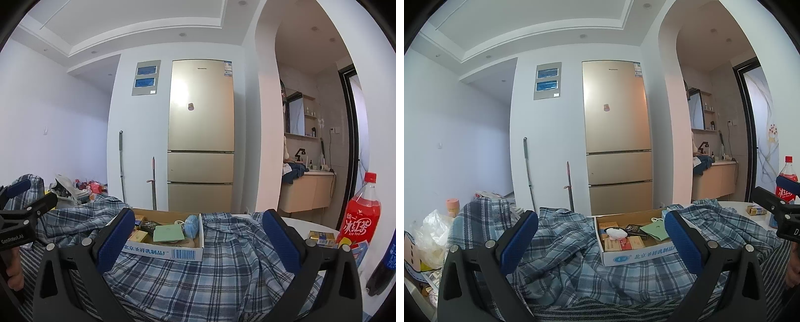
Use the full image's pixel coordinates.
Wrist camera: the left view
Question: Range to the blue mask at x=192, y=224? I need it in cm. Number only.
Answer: 39.4

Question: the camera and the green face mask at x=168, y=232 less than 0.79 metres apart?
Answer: Yes

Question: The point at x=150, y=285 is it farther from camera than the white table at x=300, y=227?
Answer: No

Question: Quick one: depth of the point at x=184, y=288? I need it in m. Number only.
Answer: 0.202

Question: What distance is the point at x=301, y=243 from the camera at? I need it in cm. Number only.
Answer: 6.2

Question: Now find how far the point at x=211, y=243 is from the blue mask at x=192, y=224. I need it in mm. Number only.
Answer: 75

